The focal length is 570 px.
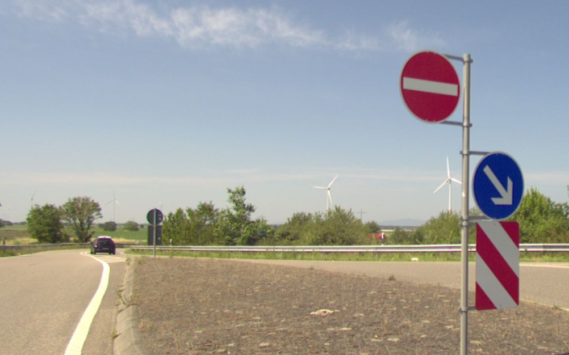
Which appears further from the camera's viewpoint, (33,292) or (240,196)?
(240,196)

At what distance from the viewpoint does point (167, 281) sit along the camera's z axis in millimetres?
12601

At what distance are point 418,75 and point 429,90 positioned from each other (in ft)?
0.48

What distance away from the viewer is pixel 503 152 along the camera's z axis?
4776mm

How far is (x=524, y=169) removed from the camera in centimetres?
481

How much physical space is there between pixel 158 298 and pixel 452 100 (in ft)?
22.5

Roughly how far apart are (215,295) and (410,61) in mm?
6412

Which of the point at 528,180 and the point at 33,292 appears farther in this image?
the point at 33,292

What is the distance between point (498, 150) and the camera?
4739 millimetres

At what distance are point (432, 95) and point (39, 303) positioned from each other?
869cm

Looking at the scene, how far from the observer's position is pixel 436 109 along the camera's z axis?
4.54m

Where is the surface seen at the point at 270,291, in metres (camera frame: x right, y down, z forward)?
(-0.21, 1.94, 9.99)

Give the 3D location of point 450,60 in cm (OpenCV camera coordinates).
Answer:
(140, -97, 468)

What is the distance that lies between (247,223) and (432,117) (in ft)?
135

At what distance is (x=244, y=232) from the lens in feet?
146

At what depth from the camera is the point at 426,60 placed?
15.1 feet

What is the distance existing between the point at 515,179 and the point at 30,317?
760 cm

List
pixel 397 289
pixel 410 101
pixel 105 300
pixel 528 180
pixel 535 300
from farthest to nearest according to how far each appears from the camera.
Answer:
pixel 105 300
pixel 397 289
pixel 535 300
pixel 528 180
pixel 410 101

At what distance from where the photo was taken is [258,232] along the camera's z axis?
4419 centimetres

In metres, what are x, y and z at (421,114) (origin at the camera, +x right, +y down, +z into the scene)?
(1.12, -0.50, 4.52)

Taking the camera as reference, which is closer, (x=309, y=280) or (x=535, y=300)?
(x=535, y=300)

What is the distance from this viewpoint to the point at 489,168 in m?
4.68

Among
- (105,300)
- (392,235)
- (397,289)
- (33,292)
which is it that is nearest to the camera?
(397,289)
